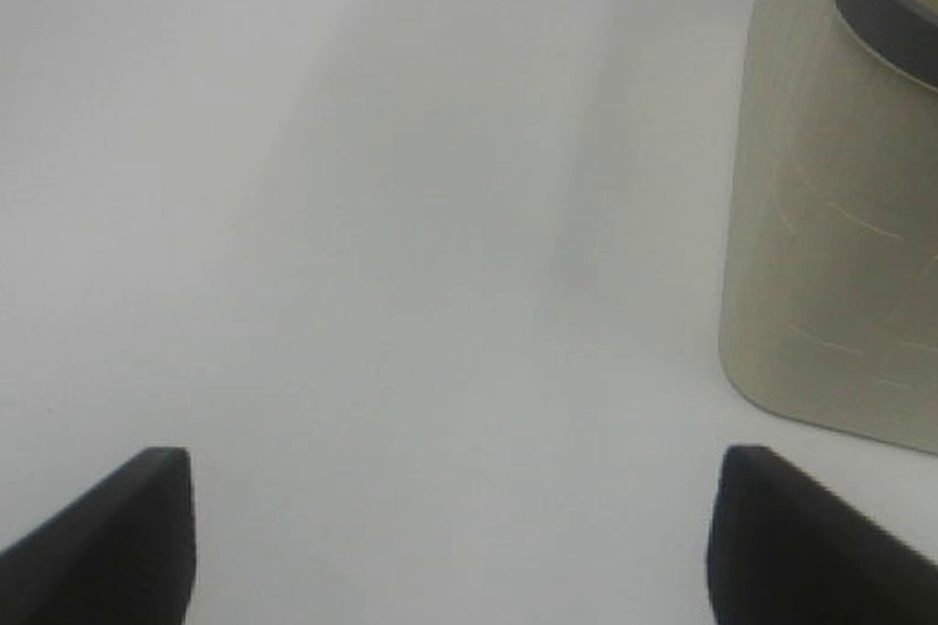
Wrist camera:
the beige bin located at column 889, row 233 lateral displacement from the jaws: right: 15.4 cm
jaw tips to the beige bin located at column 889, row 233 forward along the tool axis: 19.4 cm
